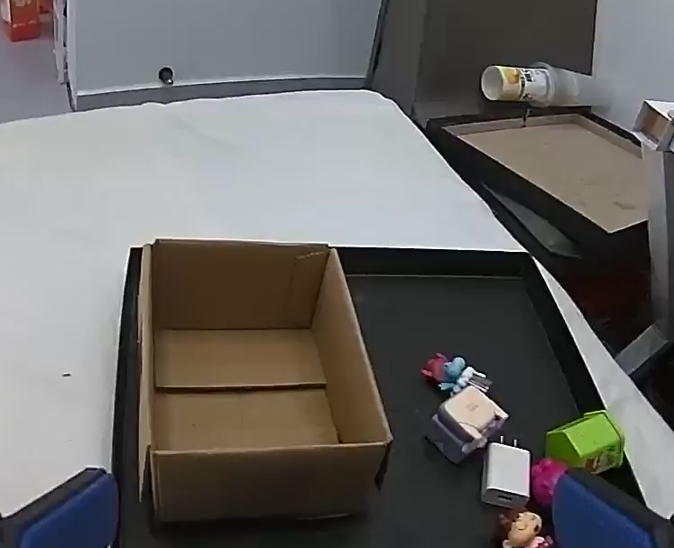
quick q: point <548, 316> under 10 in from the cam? nope
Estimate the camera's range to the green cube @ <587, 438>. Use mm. 503 mm
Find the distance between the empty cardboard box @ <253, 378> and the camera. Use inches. 21.3 in
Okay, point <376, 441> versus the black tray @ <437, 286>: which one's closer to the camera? point <376, 441>
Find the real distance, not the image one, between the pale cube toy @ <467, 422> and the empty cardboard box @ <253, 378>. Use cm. 17.5 cm
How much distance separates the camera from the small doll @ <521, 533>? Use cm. 44.9 cm
